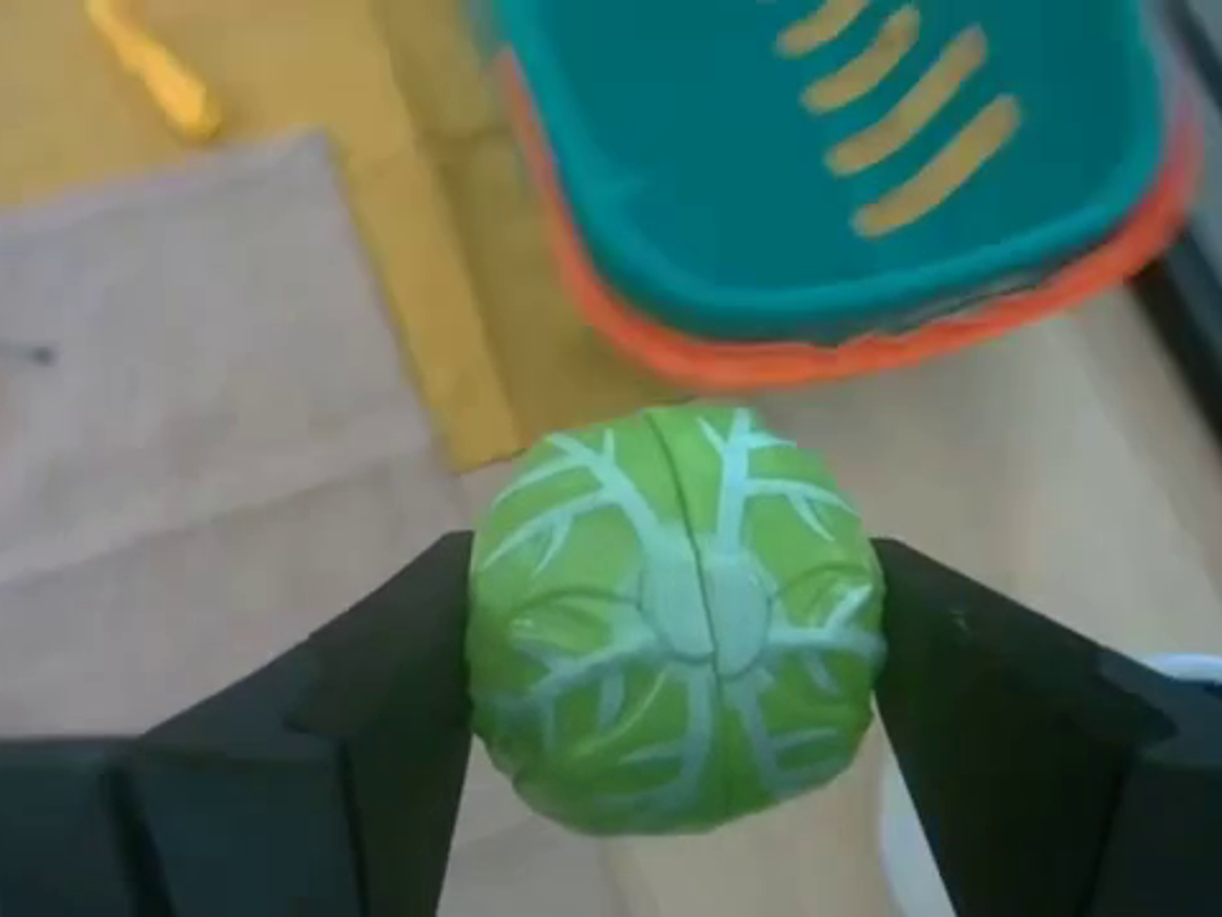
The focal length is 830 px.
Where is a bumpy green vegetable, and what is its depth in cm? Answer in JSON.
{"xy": [675, 576], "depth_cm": 8.4}
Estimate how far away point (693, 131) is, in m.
0.311
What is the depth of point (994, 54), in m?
0.257
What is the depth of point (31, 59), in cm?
27.2
